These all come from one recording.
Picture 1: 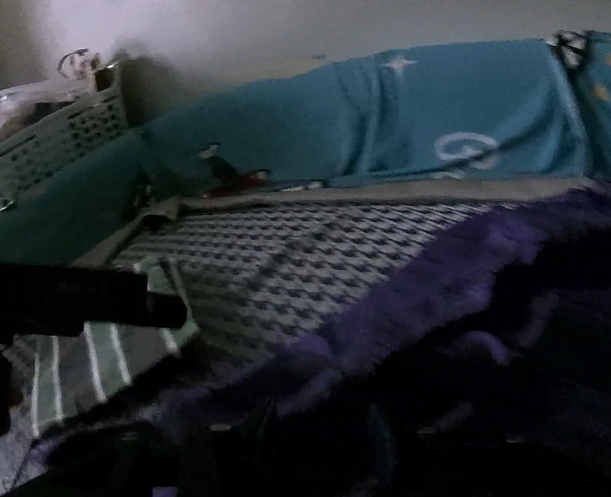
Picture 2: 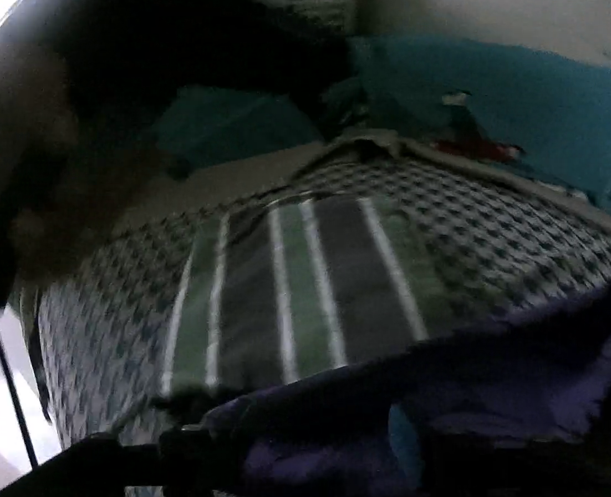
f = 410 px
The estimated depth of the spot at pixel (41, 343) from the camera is 12.3 inches.
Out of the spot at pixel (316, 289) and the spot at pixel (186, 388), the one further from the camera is the spot at pixel (316, 289).
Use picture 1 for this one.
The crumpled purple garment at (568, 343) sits 7.7 inches from the camera.
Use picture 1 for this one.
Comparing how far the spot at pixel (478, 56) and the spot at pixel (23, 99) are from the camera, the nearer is the spot at pixel (478, 56).
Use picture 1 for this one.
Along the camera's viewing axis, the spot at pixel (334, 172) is 21.3 inches out.
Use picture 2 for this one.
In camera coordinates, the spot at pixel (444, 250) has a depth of 13.3 inches.
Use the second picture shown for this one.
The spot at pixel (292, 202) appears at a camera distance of 13.5 inches.
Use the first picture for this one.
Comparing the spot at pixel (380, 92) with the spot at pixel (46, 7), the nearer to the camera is the spot at pixel (380, 92).
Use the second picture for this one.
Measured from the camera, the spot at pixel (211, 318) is 10.3 inches away.
